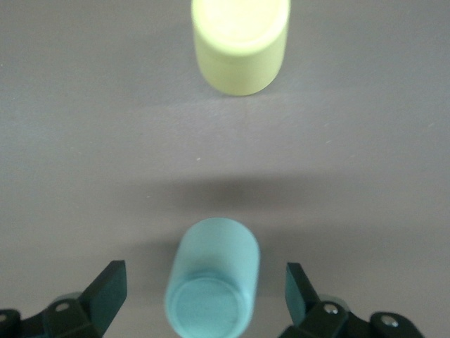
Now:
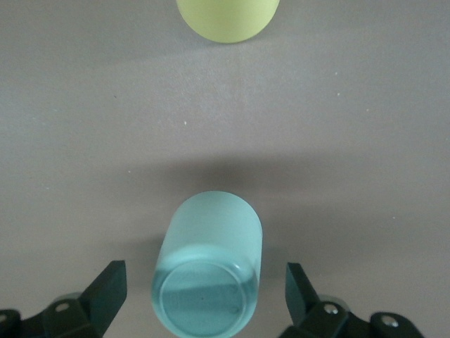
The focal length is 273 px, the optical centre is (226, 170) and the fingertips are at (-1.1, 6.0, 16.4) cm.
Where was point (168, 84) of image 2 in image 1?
[186, 126]
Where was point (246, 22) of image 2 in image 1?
[253, 83]
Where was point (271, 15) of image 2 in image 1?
[274, 76]
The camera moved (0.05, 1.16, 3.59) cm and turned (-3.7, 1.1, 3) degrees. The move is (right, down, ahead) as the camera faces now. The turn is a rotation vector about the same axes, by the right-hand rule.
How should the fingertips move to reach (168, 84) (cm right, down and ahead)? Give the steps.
Match in image 1: (186, 126)
Lens distortion: small
Corrected for the turn = (186, 126) rotated by (3.7, -1.1, -3) degrees = (177, 110)
Shift in y = 110 - 84 = 26 px
Pixels from centre = 110 - 170 = -60 px
Depth = (focal length * move down - pixels from centre * move ahead) / shift = (273 * 1.16 - (-60) * 3.59) / 26 = (316.68 - (-215.4)) / 26 = 532.08 / 26 = 20.5 cm
Right of the camera = (x - centre x) * depth / focal length = (168 - 226) * 20.5 / 273 = -4.4 cm
Down from the camera = (y - centre y) * depth / focal length = (84 - 170) * 20.5 / 273 = -6.5 cm
From the fingertips = (right, down, depth) - fingertips = (-4.4, -6.5, 20.5) - (-1.1, 6.0, 16.4) = (-3.3, -12.5, 4.1) cm
Between the fingers? no
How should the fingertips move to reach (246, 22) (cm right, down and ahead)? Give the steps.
Match in image 1: (253, 83)
Lens distortion: small
Corrected for the turn = (253, 83) rotated by (3.7, -1.1, -3) degrees = (243, 62)
Shift in y = 62 - 22 = 40 px
Pixels from centre = 62 - 170 = -108 px
Depth = (focal length * move down - pixels from centre * move ahead) / shift = (273 * 1.16 - (-108) * 3.59) / 40 = (316.68 - (-387.72)) / 40 = 704.4 / 40 = 17.6 cm
Right of the camera = (x - centre x) * depth / focal length = (246 - 226) * 17.6 / 273 = 1.3 cm
Down from the camera = (y - centre y) * depth / focal length = (22 - 170) * 17.6 / 273 = -9.5 cm
From the fingertips = (right, down, depth) - fingertips = (1.3, -9.5, 17.6) - (-1.1, 6.0, 16.4) = (2.4, -15.5, 1.2) cm
Between the fingers? no
